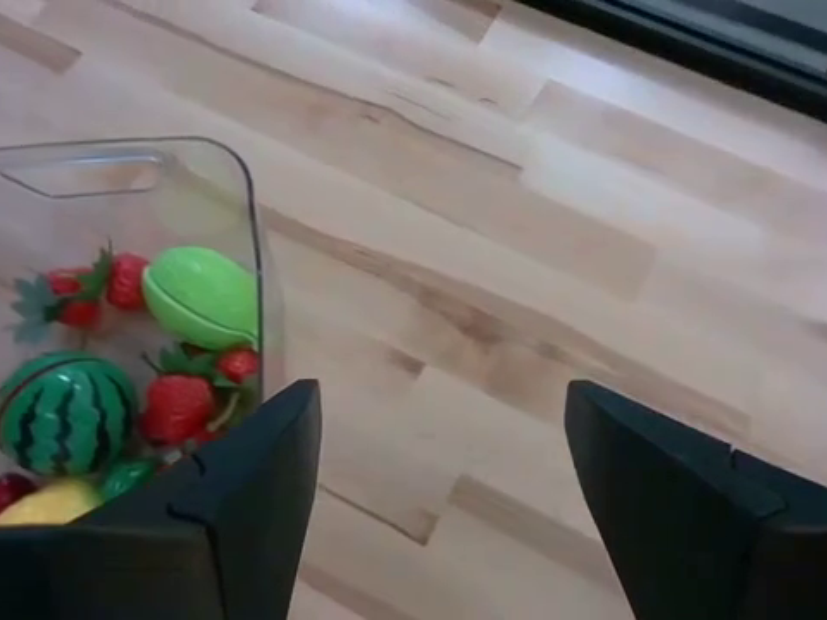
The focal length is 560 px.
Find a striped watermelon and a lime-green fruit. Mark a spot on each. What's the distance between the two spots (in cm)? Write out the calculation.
Striped watermelon: at (66, 398), depth ≈ 25.9 cm
Lime-green fruit: at (198, 286), depth ≈ 29.0 cm
Gap in the image plane ≈ 7.3 cm
Depth gap = 29.0 - 25.9 = 3.1 cm
Total distance = √(gap in the image plane² + depth gap²) = √(7.3² + 3.1²) = 7.9 cm
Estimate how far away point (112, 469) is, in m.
0.280
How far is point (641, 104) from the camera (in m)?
0.379
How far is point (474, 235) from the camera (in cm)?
34.9
